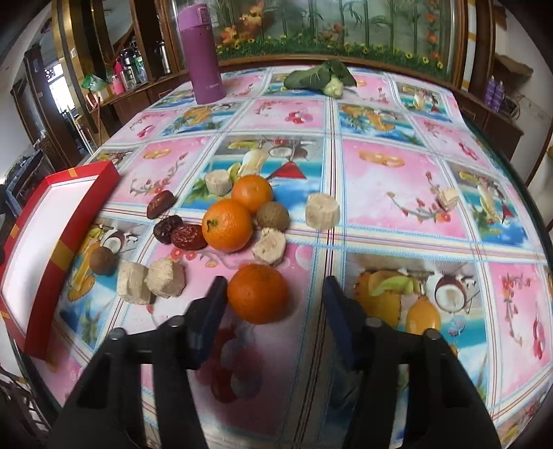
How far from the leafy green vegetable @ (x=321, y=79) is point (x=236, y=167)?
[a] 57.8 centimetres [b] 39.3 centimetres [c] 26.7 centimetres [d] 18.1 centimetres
c
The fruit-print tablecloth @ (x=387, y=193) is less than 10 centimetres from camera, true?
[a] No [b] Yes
a
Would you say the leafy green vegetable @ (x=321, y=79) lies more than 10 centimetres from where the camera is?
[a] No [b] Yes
b
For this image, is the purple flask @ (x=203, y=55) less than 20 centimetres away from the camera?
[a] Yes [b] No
b
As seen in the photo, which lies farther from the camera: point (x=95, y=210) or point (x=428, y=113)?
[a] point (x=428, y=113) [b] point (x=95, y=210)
a
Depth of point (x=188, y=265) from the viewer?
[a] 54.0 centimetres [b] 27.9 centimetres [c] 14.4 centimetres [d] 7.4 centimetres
c
